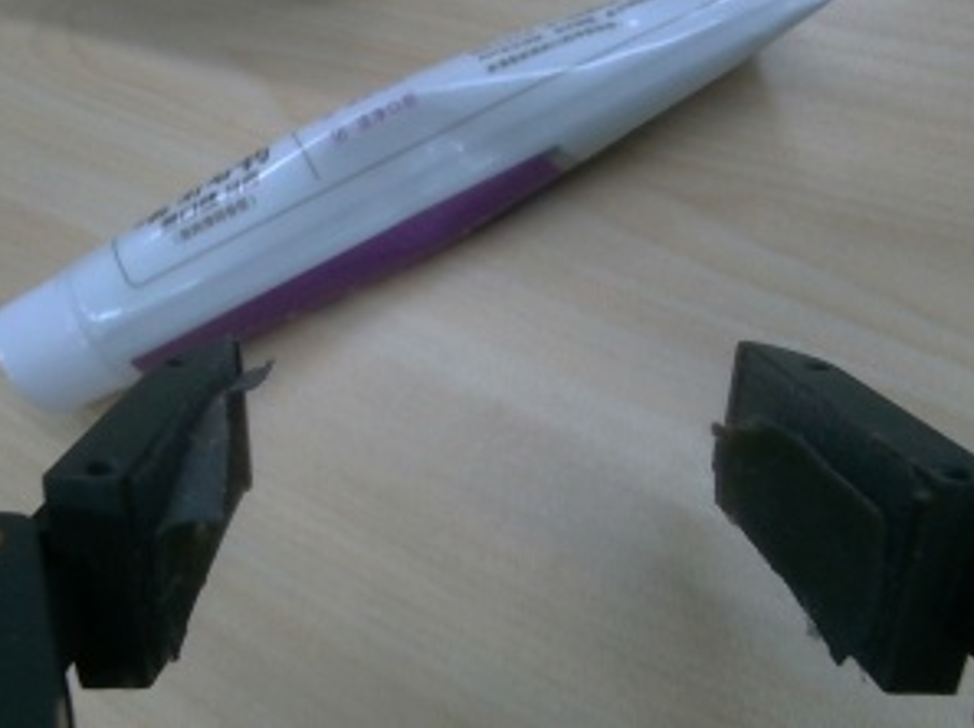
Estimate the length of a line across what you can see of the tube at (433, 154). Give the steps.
True size ≈ 3.5 cm
Edge pixels: (398, 83), (471, 230)
Apparent size = sqrt((471 - 398)^2 + (230 - 83)^2) = 164 px
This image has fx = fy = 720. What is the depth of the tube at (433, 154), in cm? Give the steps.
Distance = focal length * true size / apparent size = 720 * 3.5 / 164 = 15.4 cm
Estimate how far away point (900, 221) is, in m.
0.15
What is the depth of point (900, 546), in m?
0.07
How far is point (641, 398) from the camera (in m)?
0.14
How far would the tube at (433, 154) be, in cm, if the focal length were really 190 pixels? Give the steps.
Distance = focal length * true size / apparent size = 190 * 3.5 / 164 = 4.1 cm
